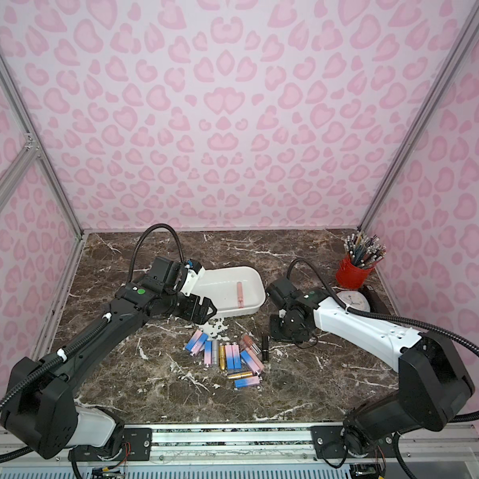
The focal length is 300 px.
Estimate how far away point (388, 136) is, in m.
0.976
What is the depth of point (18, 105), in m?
0.856
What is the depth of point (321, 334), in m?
0.939
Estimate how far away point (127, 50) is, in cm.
80.1
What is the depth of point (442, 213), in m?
0.882
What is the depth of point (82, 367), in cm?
45.6
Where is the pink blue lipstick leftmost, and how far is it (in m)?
(198, 338), 0.920 m
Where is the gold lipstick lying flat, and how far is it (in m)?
(234, 376), 0.855 m
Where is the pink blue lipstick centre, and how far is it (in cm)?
(232, 354), 88.6 cm
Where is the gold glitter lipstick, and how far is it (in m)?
(222, 346), 0.909 m
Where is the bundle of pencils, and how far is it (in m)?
(367, 249), 0.924 m
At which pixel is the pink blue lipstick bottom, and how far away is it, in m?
(252, 381), 0.838 m
